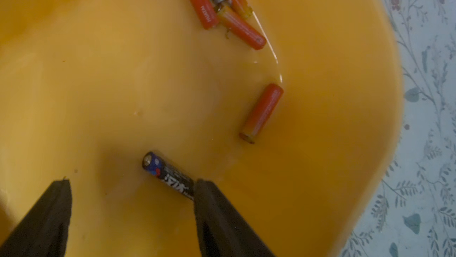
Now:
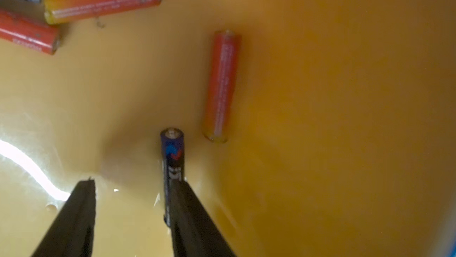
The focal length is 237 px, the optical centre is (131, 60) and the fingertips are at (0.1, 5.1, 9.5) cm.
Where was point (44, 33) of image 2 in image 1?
[212, 16]
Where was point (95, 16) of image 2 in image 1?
[230, 30]
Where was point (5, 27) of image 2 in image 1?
out of view
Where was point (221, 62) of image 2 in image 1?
[271, 97]
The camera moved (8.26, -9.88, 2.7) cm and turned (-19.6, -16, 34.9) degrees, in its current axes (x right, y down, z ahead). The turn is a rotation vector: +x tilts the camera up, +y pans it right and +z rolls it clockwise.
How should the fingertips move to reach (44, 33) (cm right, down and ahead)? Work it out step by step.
Match in image 1: (212, 16)
Lens distortion: small
With the camera's turn undone = (212, 16) rotated by (19.6, 16, -34.9) degrees = (230, -166)
Shift in y = -166 − 33 = -199 px
Pixels from centre = -166 − 60 = -226 px
Depth = (focal length × move down − pixels from centre × move ahead) / shift = (237 × (-9.88) − (-226) × 2.7) / (-199) = (-2341.56 − (-610.2)) / (-199) = -1731.36 / (-199) = 8.7 cm
Right of the camera = (x − centre x) × depth / focal length = (44 − 131) × 8.7 / 237 = -3.2 cm
Down from the camera = (y − centre y) × depth / focal length = (33 − 60) × 8.7 / 237 = -1.0 cm
Offset = (right, down, depth) − fingertips = (-3.2, -1.0, 8.7) − (0.1, 5.1, 9.5) = (-3.3, -6.1, -0.8) cm
Between the fingers? no
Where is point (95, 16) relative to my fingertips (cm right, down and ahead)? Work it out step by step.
Match in image 1: (230, 30)
Lens distortion: small
With the camera's turn undone = (230, 30) rotated by (19.6, 16, -34.9) degrees = (263, -167)
Shift in y = -167 − 16 = -183 px
Pixels from centre = -167 − 60 = -227 px
Depth = (focal length × move down − pixels from centre × move ahead) / shift = (237 × (-9.88) − (-227) × 2.7) / (-183) = (-2341.56 − (-612.9)) / (-183) = -1728.66 / (-183) = 9.4 cm
Right of the camera = (x − centre x) × depth / focal length = (95 − 131) × 9.4 / 237 = -1.4 cm
Down from the camera = (y − centre y) × depth / focal length = (16 − 60) × 9.4 / 237 = -1.7 cm
Offset = (right, down, depth) − fingertips = (-1.4, -1.7, 9.4) − (0.1, 5.1, 9.5) = (-1.5, -6.8, -0.1) cm
Between the fingers? no
